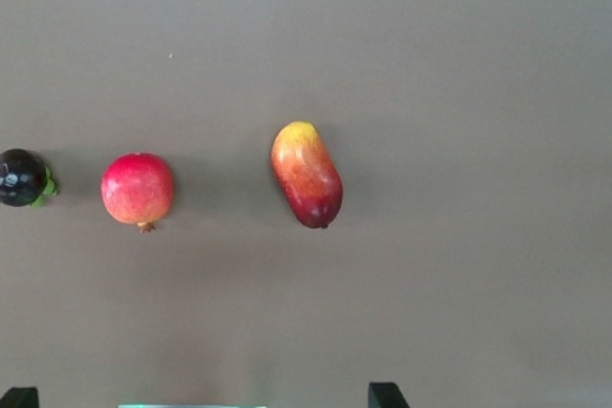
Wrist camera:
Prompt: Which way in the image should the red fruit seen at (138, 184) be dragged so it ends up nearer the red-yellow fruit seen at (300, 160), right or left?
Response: right

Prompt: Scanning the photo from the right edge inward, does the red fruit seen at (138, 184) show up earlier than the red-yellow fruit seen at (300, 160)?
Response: no

